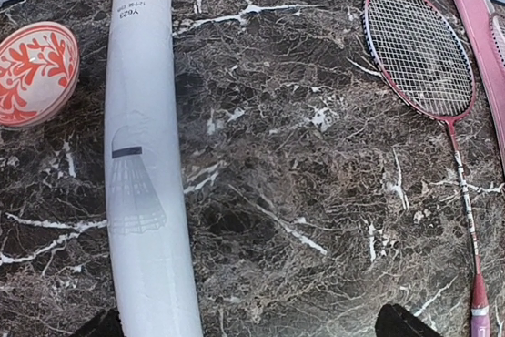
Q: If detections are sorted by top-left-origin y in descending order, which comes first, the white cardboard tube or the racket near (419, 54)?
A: The white cardboard tube
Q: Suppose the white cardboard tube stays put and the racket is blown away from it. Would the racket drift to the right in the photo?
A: Yes
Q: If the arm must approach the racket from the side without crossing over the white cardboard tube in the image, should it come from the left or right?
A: Right
